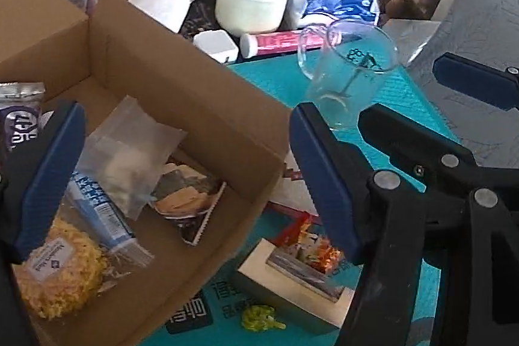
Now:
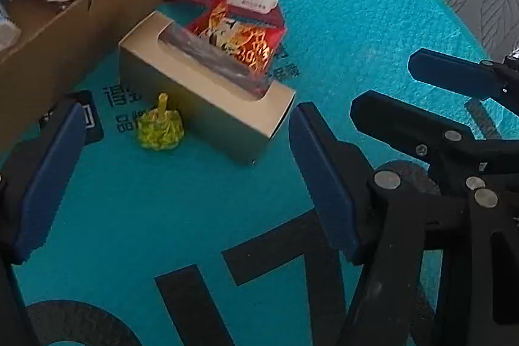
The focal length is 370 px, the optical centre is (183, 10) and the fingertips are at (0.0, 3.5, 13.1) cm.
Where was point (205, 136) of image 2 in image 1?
[289, 319]
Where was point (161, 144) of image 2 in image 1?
[259, 329]
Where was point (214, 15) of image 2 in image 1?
[302, 232]
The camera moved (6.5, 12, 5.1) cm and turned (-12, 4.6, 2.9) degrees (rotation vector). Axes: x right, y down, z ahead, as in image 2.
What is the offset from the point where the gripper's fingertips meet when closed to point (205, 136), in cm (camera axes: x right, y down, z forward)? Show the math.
In image 1: (289, 319)
Lens distortion: too large to triangulate
Depth ≈ 21.3 cm
Right of the camera ≈ 1.3 cm
Down from the camera ≈ 7.6 cm
From the fingertips = (right, down, depth) - fingertips = (1.3, 7.6, 21.3) - (0.0, 3.5, 13.1) = (1.3, 4.1, 8.2) cm
Would closing now pinch that exact spot? no
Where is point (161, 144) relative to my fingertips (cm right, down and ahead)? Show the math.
In image 1: (259, 329)
Lens distortion: too large to triangulate
Depth ≈ 19.8 cm
Right of the camera ≈ -1.2 cm
Down from the camera ≈ 7.6 cm
From the fingertips = (right, down, depth) - fingertips = (-1.2, 7.6, 19.8) - (0.0, 3.5, 13.1) = (-1.2, 4.1, 6.7) cm
Would closing now pinch that exact spot? no
